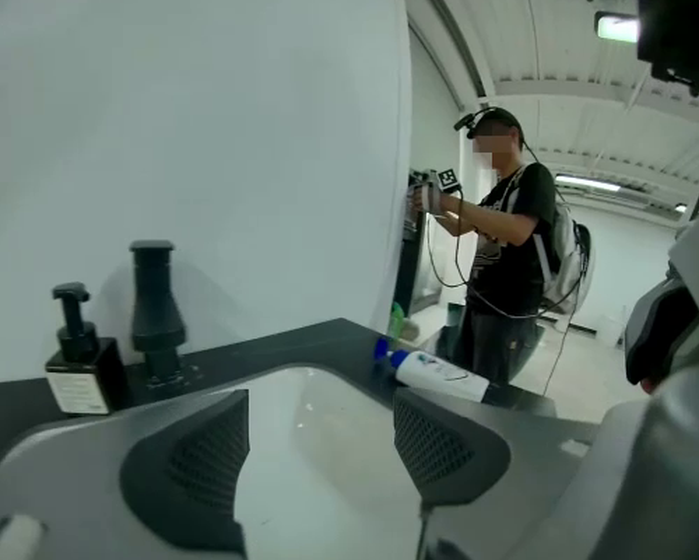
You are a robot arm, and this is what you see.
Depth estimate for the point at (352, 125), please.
I'd estimate 0.46m.
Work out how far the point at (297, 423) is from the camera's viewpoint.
It's about 0.28m away.
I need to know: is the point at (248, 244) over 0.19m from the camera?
Yes
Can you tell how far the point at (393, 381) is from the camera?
0.30m or so.
